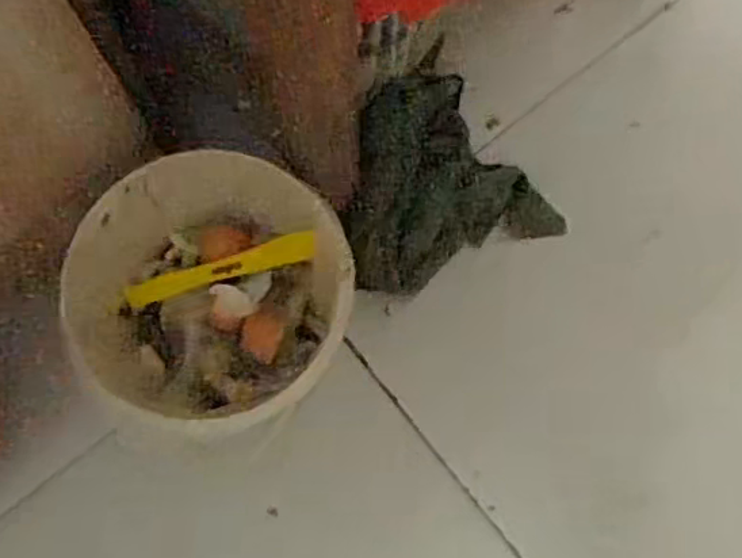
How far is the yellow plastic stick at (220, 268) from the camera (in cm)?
62.7
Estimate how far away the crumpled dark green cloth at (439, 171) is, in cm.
73.3
